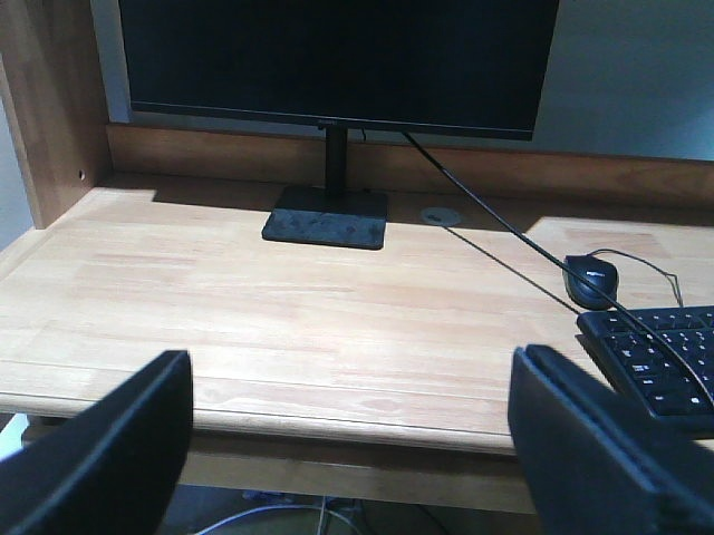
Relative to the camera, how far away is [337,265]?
28.54 inches

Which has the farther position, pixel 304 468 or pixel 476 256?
pixel 476 256

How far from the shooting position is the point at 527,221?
0.867 metres

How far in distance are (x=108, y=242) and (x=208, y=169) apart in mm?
252

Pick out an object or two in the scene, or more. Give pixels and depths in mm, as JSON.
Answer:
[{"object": "mouse", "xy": [591, 276], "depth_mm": 677}, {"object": "monitor", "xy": [336, 57], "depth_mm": 701}, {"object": "keyboard", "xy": [658, 357], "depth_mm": 547}]

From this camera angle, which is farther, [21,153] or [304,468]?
[21,153]

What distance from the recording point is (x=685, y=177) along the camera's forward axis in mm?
907

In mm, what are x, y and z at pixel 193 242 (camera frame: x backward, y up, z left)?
(-758, 12, 222)

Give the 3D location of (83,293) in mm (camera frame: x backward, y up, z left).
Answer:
(-644, -50, 315)

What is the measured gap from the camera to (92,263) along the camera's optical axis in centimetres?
70.0

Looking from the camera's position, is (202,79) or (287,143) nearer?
(202,79)

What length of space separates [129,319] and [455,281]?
1.274ft

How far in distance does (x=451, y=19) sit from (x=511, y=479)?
52.0cm

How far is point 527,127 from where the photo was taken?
0.717 metres

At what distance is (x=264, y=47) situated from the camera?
70.1 centimetres

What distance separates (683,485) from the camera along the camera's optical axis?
6.9 centimetres

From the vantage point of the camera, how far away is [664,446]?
0.080 metres

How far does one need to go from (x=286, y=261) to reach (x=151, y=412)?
0.638 metres
